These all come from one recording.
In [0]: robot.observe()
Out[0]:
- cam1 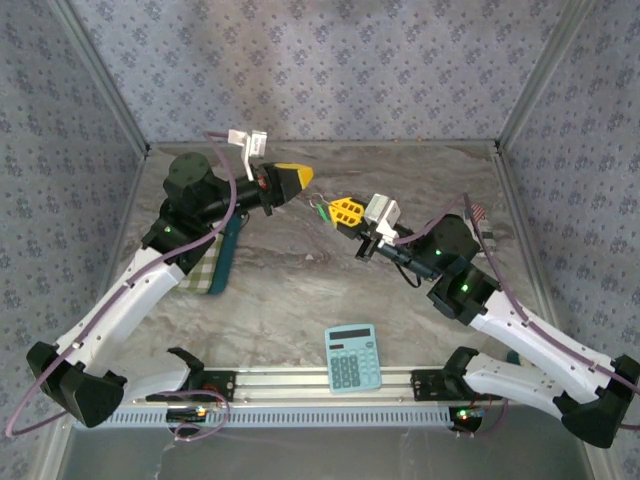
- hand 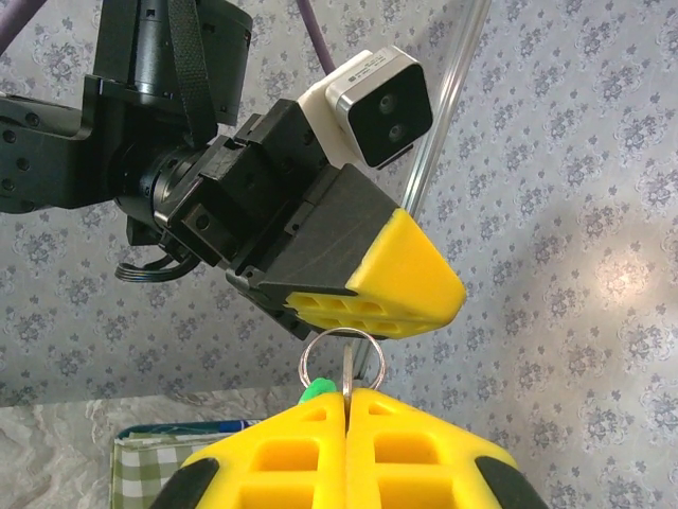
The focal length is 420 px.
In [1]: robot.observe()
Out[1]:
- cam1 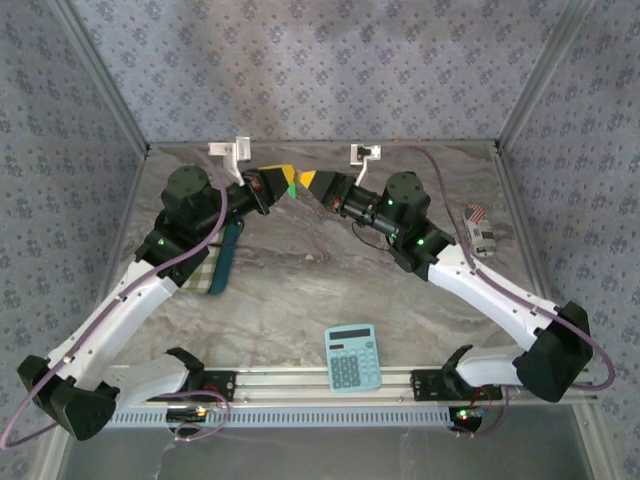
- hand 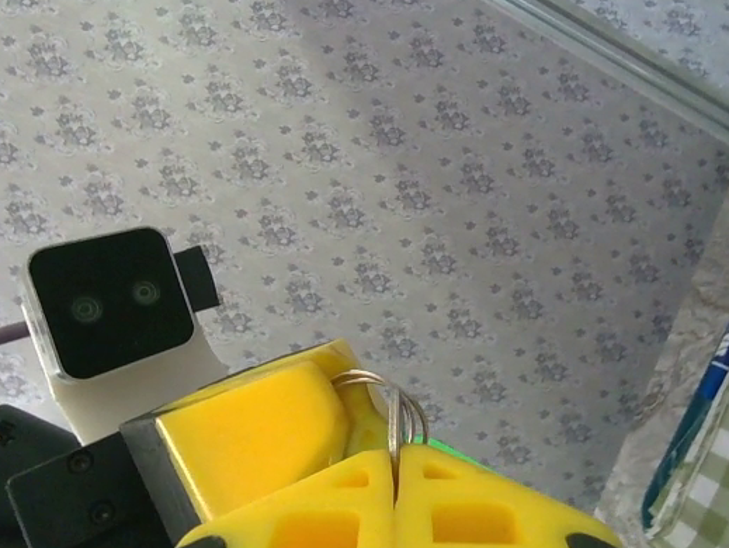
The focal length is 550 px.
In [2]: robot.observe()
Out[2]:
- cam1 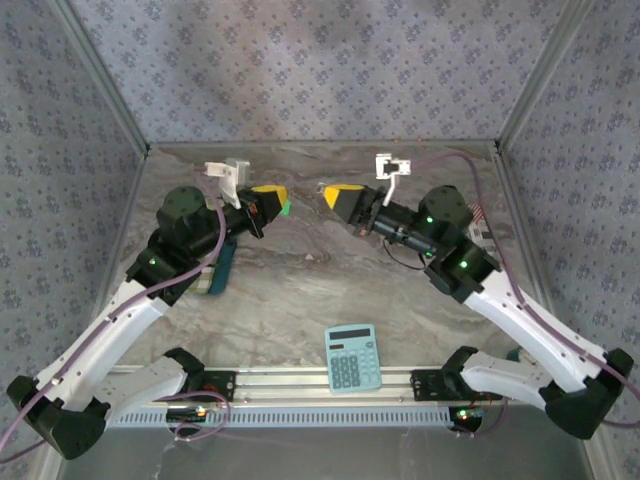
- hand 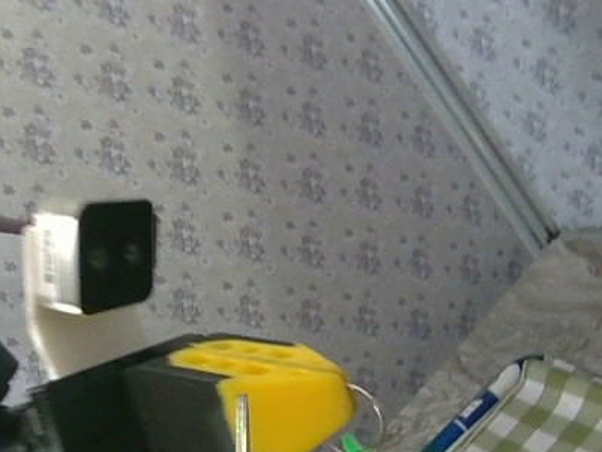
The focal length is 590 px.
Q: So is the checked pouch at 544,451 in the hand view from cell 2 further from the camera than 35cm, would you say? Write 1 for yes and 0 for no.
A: 1
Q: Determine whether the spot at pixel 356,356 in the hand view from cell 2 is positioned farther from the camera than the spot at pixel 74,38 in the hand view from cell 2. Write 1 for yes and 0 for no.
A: 1
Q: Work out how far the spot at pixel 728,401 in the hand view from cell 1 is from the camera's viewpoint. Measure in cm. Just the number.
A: 51
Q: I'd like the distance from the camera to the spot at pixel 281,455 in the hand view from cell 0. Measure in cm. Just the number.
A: 7
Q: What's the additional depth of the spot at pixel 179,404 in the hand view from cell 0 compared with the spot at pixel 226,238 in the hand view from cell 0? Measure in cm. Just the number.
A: 54
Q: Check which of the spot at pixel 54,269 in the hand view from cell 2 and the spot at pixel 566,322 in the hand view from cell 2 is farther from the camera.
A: spot at pixel 566,322 in the hand view from cell 2
